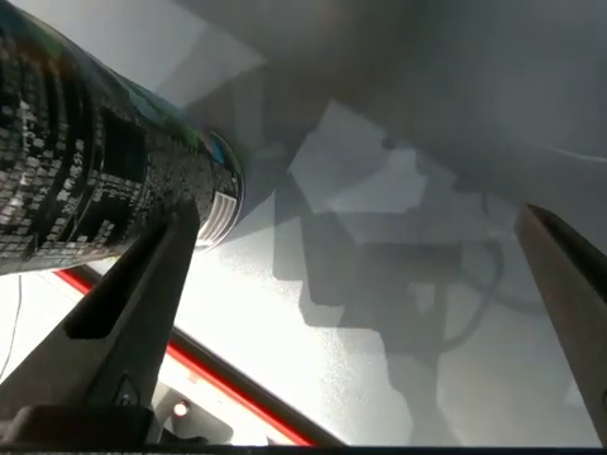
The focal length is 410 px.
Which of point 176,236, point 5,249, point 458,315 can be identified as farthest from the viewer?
point 458,315

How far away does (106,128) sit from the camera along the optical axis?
0.322 ft

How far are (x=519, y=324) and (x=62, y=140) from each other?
0.210m

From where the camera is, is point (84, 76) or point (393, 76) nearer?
point (84, 76)

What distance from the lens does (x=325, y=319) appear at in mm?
213

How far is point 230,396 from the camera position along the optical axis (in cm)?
21.4

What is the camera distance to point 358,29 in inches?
9.05

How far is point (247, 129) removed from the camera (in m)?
0.228

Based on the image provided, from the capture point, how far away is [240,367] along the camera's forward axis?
0.215 metres

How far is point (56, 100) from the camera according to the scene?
0.083m

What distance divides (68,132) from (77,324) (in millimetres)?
38

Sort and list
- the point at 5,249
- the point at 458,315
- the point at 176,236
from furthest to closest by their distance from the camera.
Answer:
the point at 458,315 → the point at 176,236 → the point at 5,249

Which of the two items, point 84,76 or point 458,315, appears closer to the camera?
point 84,76

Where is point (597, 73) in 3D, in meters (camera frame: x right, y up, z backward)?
(0.162, 0.085, -0.214)

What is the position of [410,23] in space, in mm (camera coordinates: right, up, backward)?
(61, 115, -227)

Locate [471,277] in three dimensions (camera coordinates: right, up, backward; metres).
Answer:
(0.088, -0.026, -0.209)

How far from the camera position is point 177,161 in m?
0.136

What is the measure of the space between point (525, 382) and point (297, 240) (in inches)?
5.39

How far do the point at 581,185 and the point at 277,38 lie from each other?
7.25 inches

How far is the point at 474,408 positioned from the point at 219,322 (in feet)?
0.451

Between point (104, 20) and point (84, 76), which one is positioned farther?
point (104, 20)

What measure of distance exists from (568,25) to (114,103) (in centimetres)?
23.9

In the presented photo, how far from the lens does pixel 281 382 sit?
8.36 inches
